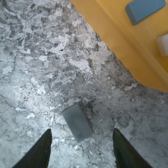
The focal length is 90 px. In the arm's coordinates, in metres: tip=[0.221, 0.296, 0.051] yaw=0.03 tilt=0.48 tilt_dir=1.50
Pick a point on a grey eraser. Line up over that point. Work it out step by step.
Grey eraser: pixel (77, 122)
Where the gripper would land: (82, 122)
Error right in the picture ≈ -0.006 m
Error up in the picture ≈ 0.000 m
Picture right, in the arm's axes = (cos(yaw), sin(yaw)) = (cos(0.03), sin(0.03)) = (1.000, 0.030)
Picture up, in the arm's axes = (-sin(yaw), cos(yaw)) = (-0.030, 1.000)
Move = error right × picture right + error up × picture up = -0.006 × (1.000, 0.030) + 0.000 × (-0.030, 1.000) = (-0.006, 0.000) m
Target = tip + move = (0.221, 0.296) + (-0.006, 0.000) = (0.215, 0.296) m
Length of the move = √((-0.006)² + 0.000²) = 0.006 m
Already lined up (within 0.02 m)? 0.006 < 0.02, so yes
